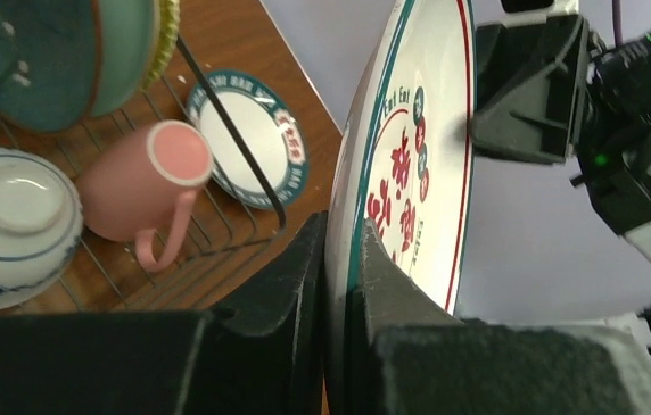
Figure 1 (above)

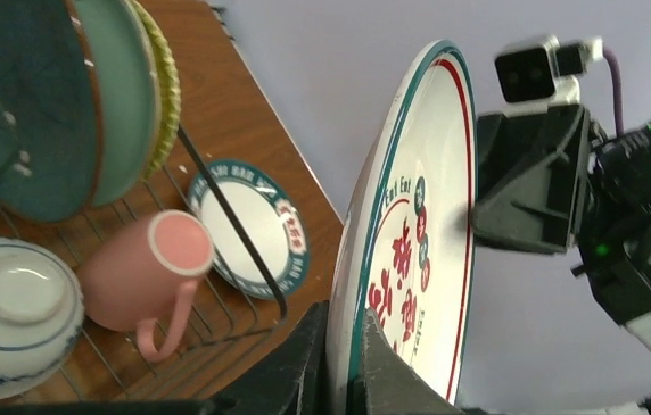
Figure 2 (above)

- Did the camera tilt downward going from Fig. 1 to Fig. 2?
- No.
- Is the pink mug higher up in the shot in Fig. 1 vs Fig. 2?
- Yes.
